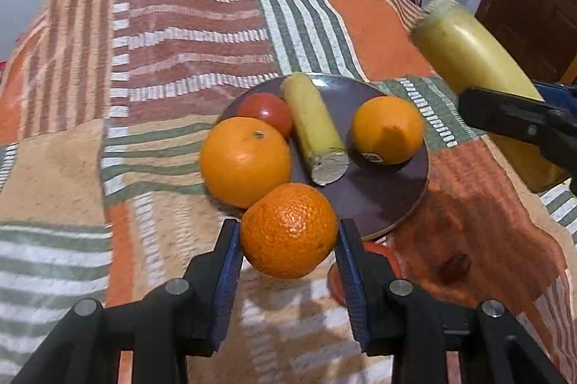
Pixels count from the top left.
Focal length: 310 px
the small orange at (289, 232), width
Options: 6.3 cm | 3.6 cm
3.6 cm
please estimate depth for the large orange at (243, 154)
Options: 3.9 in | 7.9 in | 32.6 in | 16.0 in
7.9 in
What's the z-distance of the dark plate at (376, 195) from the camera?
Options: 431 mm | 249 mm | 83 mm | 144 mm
249 mm
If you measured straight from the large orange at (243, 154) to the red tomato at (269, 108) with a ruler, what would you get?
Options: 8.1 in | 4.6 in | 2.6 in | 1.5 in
2.6 in
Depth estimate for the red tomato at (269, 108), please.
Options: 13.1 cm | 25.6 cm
25.6 cm
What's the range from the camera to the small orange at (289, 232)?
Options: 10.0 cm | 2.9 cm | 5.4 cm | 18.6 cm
10.0 cm
